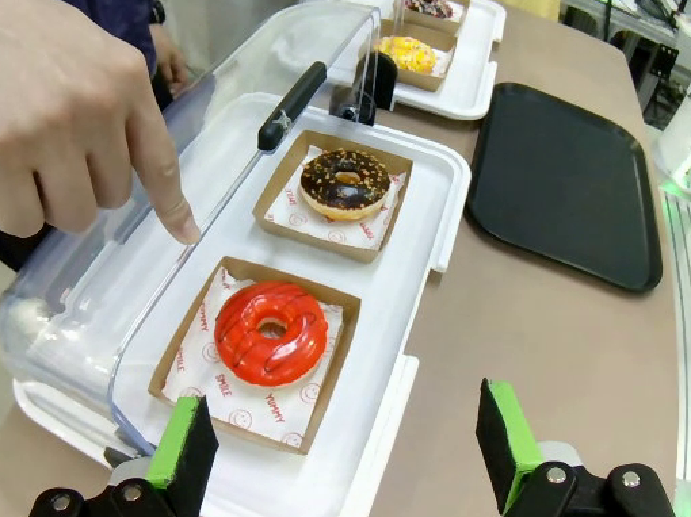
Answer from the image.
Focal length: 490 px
If the large black plastic tray at <558, 190> stays put, does the red donut need a nudge closer to the camera or farther from the camera to meet it?
=> farther
Looking at the picture, would you say the red donut is left or right of the large black plastic tray at <558, 190>?
=> left
Would the red donut be too wide to fit between fingers spread 5 cm apart?
=> yes
For the shallow brown cardboard tray at <396, 164> to end up at the red donut, does it shift right or left?
=> left
Relative to where the red donut is in the frame, is the large black plastic tray at <558, 190> up or down?
=> up
Which way in the image, up or down, should the robot move the red donut to put it at the shallow brown cardboard tray at <396, 164>?
=> up
